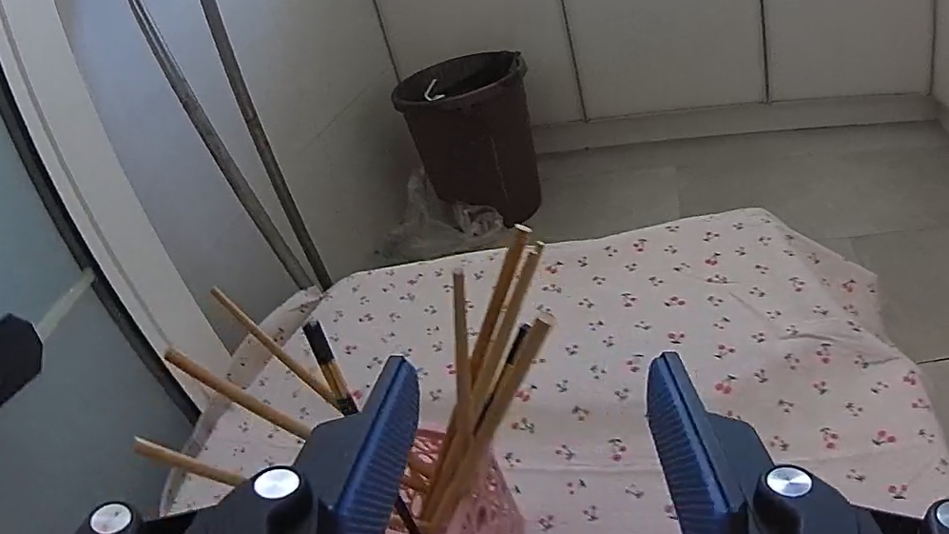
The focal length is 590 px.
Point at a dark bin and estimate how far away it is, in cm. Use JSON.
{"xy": [462, 106], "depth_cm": 98.8}
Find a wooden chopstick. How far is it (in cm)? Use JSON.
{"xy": [151, 450], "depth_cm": 21.7}
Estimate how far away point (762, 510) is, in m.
0.071
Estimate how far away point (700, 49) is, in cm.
114.9
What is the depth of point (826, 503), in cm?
6.8
